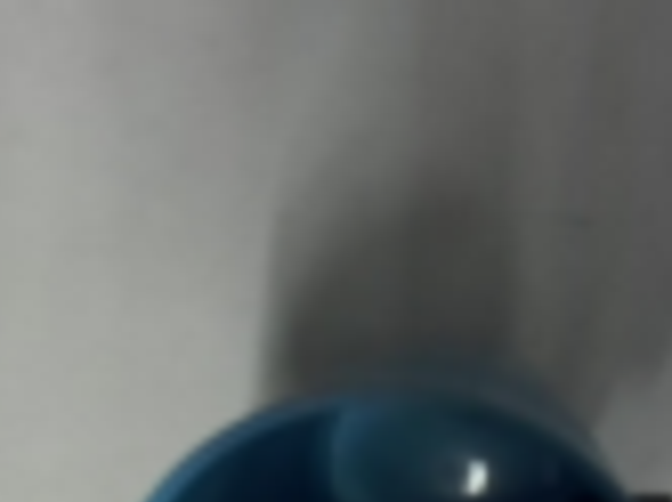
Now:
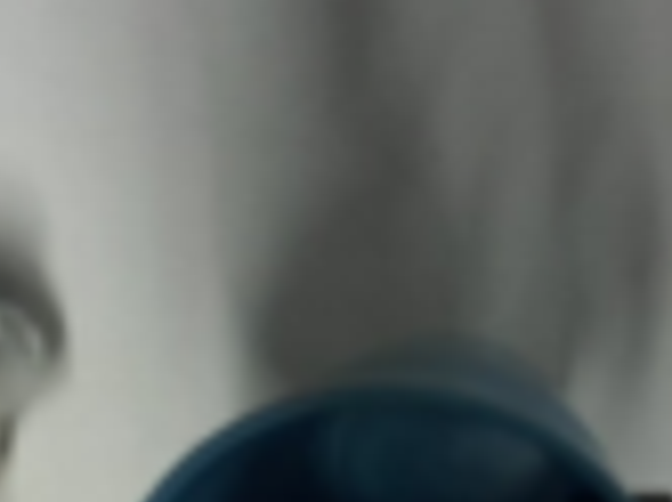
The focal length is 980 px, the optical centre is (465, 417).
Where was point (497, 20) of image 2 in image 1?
[371, 87]
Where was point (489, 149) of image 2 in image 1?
[342, 220]
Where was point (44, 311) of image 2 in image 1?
out of view
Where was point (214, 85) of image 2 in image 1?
[54, 96]
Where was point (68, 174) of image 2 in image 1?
out of view
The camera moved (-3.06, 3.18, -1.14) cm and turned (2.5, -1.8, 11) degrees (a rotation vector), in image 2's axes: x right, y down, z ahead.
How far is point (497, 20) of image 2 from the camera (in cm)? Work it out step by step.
In image 1: (371, 87)
Lens distortion: small
Corrected for the turn = (371, 87) rotated by (-2.5, 1.8, -11) degrees = (347, 155)
Shift in x = 347 - 497 = -150 px
Pixels from centre = 347 - 465 = -118 px
Depth = (focal length × move right - pixels from centre × move ahead) / shift = (980 × (-3.06) - (-118) × (-1.14)) / (-150) = (-2998.8 - 134.52) / (-150) = -3133.32 / (-150) = 20.9 cm
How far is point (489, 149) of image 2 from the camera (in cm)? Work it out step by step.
In image 1: (342, 220)
Lens distortion: small
Corrected for the turn = (342, 220) rotated by (-2.5, 1.8, -11) degrees = (343, 288)
Shift in x = 343 - 489 = -146 px
Pixels from centre = 343 - 465 = -122 px
Depth = (focal length × move right - pixels from centre × move ahead) / shift = (980 × (-3.06) - (-122) × (-1.14)) / (-146) = (-2998.8 - 139.08) / (-146) = -3137.88 / (-146) = 21.5 cm
